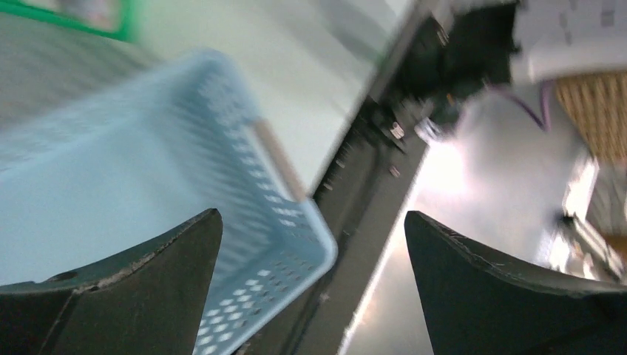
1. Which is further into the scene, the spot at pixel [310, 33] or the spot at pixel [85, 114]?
the spot at pixel [310, 33]
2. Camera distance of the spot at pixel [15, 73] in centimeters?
25.1 cm
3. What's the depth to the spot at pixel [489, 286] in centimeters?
7.7 cm
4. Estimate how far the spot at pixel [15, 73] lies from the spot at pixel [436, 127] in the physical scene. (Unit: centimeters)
47.6 cm
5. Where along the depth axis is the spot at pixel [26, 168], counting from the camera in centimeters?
25.5 cm
